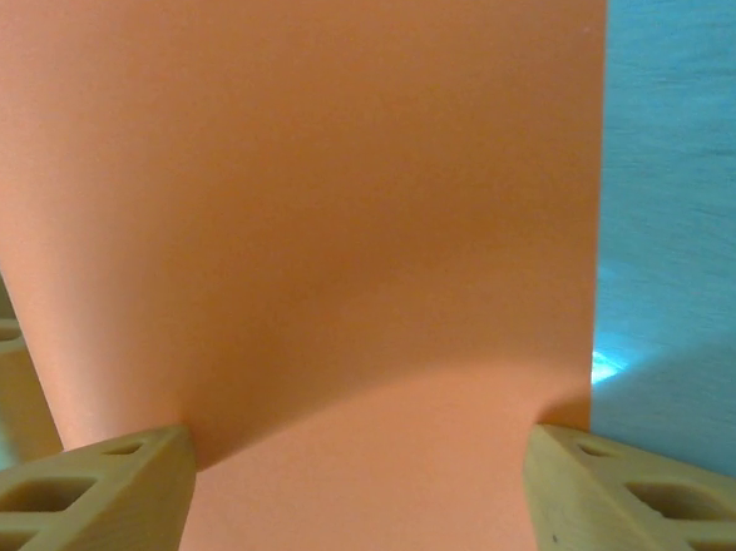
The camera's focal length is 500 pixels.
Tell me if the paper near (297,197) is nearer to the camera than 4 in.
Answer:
Yes
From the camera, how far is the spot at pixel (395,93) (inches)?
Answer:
3.1 in
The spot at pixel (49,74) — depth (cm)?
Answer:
8.7 cm
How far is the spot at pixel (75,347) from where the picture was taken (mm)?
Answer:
105 mm
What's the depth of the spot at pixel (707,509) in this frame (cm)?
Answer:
6.8 cm
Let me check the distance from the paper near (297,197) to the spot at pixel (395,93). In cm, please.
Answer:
2.5 cm
